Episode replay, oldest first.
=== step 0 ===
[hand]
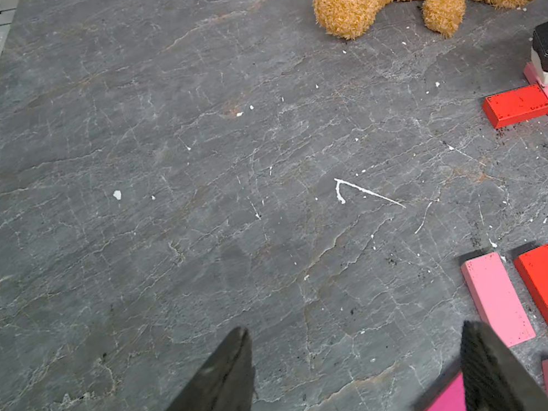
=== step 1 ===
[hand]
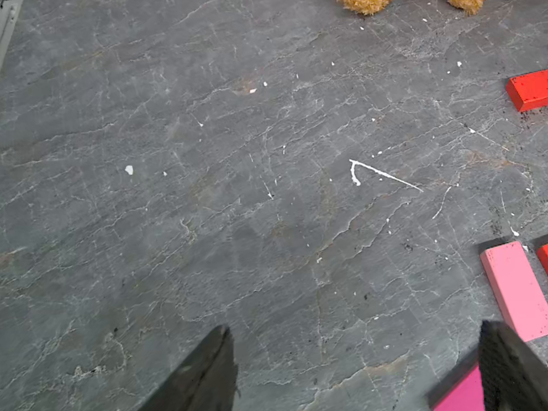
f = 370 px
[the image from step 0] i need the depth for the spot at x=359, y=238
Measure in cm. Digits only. 30.9
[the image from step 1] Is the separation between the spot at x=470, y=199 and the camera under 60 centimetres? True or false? true
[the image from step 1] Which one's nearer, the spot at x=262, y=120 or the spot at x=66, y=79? spot at x=262, y=120
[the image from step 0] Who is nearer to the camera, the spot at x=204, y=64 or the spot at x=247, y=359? spot at x=247, y=359
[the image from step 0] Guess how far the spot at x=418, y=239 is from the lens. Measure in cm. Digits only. 29.6
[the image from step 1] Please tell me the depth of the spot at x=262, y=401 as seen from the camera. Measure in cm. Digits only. 27.1
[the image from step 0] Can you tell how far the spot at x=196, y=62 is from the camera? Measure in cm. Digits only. 43.4
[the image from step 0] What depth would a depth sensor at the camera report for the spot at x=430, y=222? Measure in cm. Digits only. 29.9
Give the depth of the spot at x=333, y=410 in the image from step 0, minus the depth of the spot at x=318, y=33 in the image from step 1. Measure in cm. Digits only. -11.5
